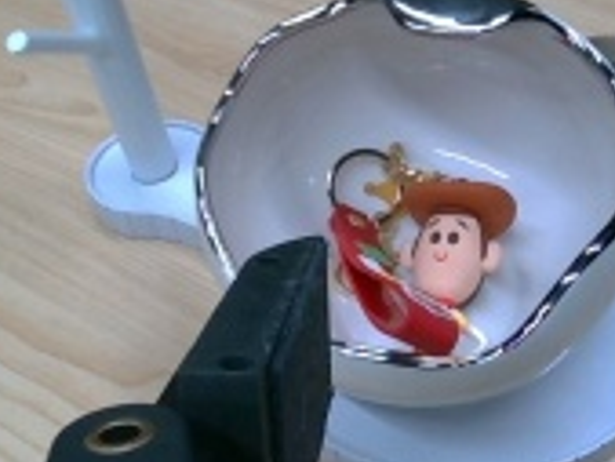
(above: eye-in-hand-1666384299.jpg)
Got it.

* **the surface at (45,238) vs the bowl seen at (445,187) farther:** the surface at (45,238)
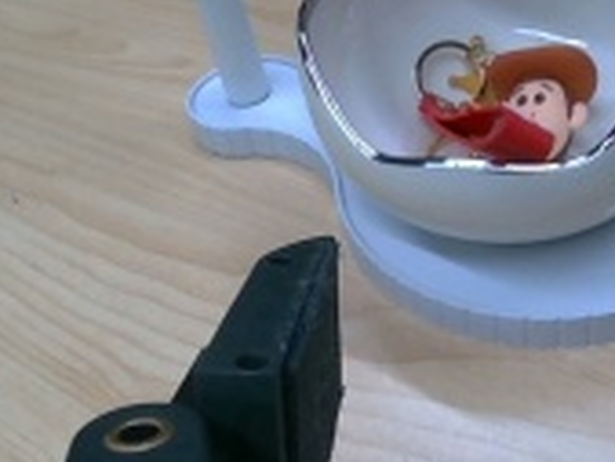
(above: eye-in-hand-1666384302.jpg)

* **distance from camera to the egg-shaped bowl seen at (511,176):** 0.22 m
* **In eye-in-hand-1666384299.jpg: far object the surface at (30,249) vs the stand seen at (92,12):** the surface at (30,249)
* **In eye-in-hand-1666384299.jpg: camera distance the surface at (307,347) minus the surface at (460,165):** -0.21 m
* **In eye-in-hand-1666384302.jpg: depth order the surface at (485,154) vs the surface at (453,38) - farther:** the surface at (453,38)
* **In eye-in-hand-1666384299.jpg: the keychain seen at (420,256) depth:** 0.27 m
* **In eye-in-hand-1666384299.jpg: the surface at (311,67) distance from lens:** 0.28 m
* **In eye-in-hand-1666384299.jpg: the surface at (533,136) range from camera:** 0.28 m
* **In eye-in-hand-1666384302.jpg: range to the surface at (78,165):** 0.39 m
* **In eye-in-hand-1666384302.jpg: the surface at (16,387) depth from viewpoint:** 0.30 m
